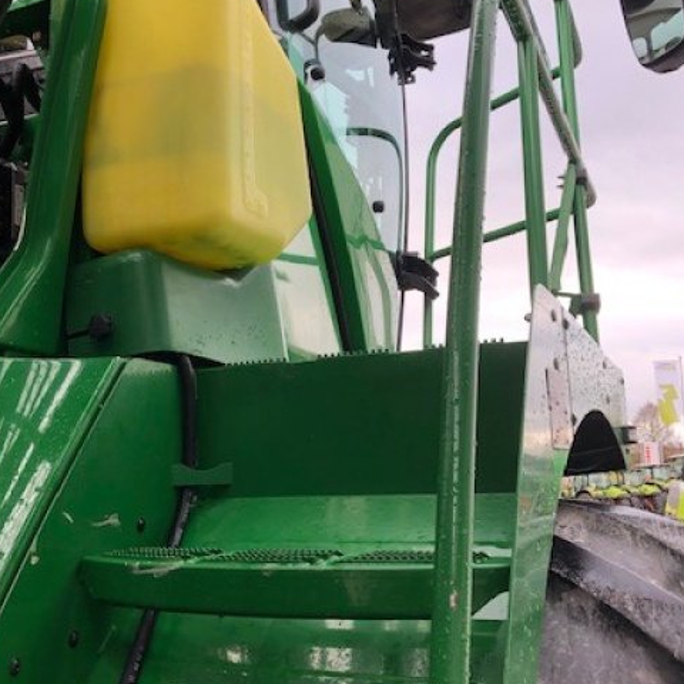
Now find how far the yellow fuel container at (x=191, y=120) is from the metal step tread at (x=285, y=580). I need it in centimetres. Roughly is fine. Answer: 67 centimetres
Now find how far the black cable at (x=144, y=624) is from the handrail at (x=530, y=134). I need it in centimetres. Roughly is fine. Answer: 120 centimetres
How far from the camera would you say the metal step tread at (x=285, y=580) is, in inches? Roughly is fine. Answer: 66 inches
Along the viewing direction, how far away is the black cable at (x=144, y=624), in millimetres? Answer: 1828 millimetres
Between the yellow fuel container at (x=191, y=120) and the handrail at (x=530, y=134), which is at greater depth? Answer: The handrail
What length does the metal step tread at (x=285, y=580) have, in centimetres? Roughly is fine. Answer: 50 centimetres
